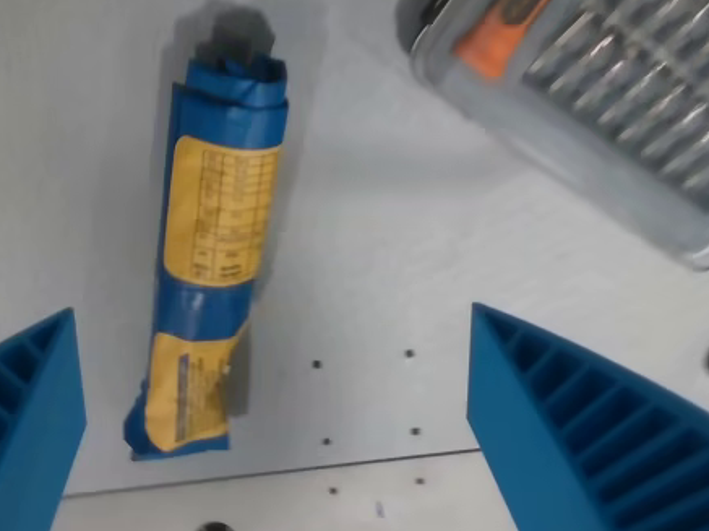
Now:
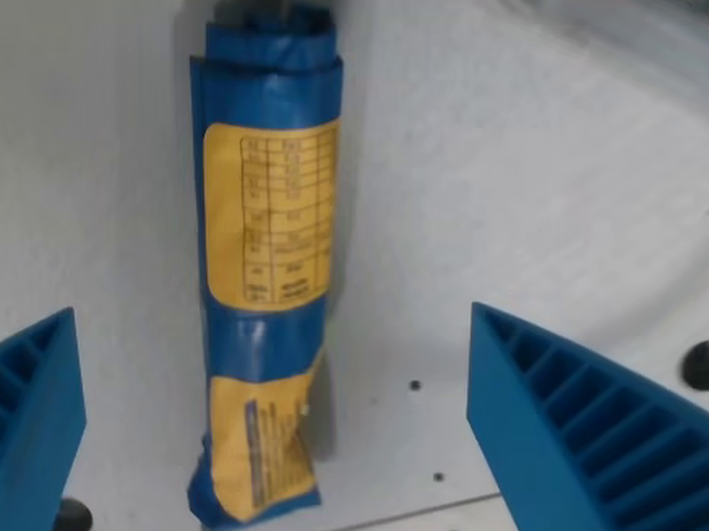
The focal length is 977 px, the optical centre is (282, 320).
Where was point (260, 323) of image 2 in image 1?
[200, 294]
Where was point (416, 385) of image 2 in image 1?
[317, 364]
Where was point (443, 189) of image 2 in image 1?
[356, 211]
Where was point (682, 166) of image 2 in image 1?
[539, 219]
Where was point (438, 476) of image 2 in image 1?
[326, 441]
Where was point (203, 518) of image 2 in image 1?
[133, 446]
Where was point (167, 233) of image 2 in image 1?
[135, 215]
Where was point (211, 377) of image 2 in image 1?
[156, 333]
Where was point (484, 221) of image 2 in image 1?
[385, 240]
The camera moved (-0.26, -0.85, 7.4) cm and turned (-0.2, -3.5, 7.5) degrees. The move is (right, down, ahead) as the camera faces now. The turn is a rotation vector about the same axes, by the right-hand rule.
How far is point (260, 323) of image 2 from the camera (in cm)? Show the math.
In image 1: (200, 294)
Lens distortion: small
Corrected for the turn = (200, 294) rotated by (0.2, 3.5, -7.5) degrees = (257, 298)
Parallax in y = 298 - 323 = -25 px
Pixels from centre = 298 - 320 = -22 px
Depth = (focal length * move down - pixels from centre * move ahead) / parallax = (977 * (-0.85) - (-22) * 7.4) / (-25) = (-830.45 - (-162.8)) / (-25) = -667.65 / (-25) = 26.7 cm
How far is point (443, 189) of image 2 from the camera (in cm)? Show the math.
In image 1: (356, 211)
Lens distortion: small
Corrected for the turn = (356, 211) rotated by (0.2, 3.5, -7.5) degrees = (401, 194)
Parallax in x = 401 - 443 = -42 px
Pixels from centre = 401 - 282 = 119 px
Depth = (focal length * move right - pixels from centre * move ahead) / parallax = (977 * (-0.26) - 119 * 7.4) / (-42) = (-254.02 - 880.6) / (-42) = -1134.62 / (-42) = 27.0 cm
